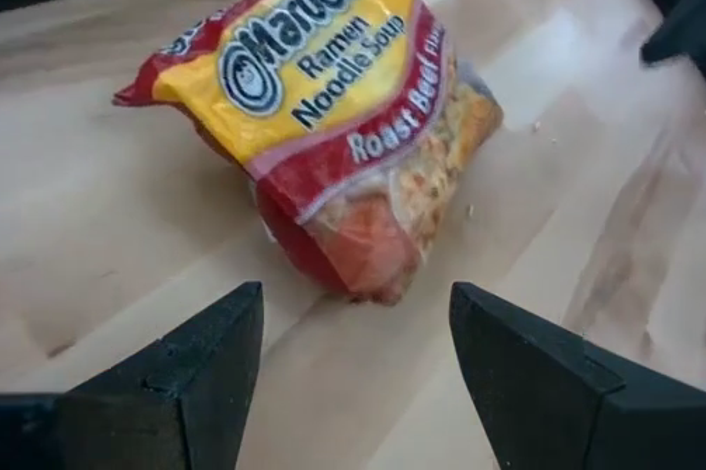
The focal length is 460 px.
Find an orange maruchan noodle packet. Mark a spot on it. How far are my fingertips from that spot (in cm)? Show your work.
Where the fingertips would meet: pixel (359, 301), depth ≈ 11.0 cm
Orange maruchan noodle packet: pixel (320, 83), depth ≈ 14.6 cm
Ahead = object depth − fingertip depth = 14.6 − 11.0 = 3.6 cm
Right of the fingertips ≈ -0.9 cm
Down from the fingertips ≈ -6.3 cm
Distance = √(ahead² + right² + down²) = √(3.6² + (-0.9)² + (-6.3)²) = 7.3 cm
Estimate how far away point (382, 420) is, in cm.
15.9
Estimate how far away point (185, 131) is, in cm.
15.6
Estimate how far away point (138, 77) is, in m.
0.12
